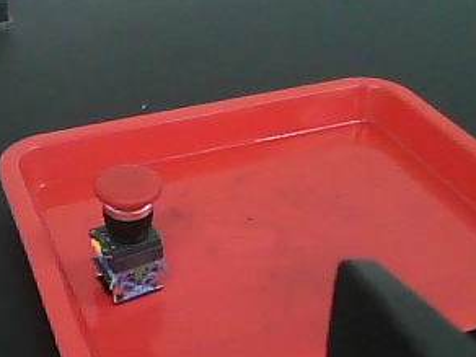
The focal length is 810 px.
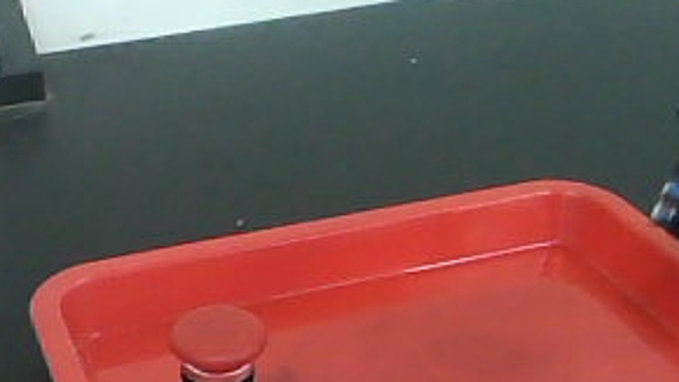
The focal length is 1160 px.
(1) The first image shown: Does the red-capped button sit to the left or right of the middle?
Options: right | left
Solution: left
